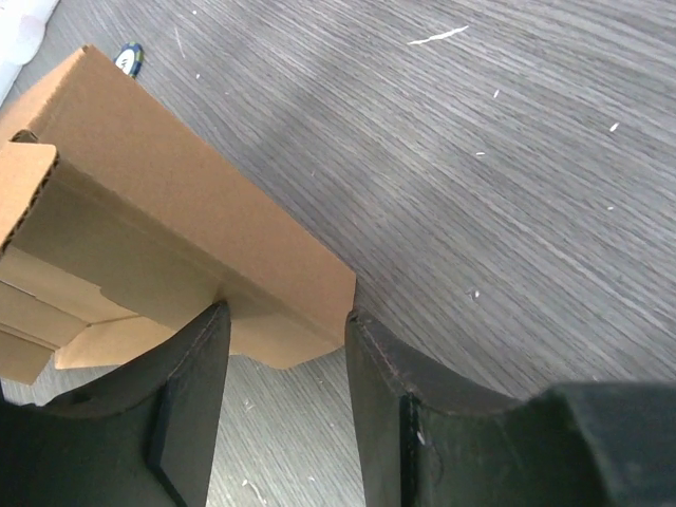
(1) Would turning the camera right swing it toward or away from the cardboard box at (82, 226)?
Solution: away from
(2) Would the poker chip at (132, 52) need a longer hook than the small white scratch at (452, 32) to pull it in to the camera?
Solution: yes
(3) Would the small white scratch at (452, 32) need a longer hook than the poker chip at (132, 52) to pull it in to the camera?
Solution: no
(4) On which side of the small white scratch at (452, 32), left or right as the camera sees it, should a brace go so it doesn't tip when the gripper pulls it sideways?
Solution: left
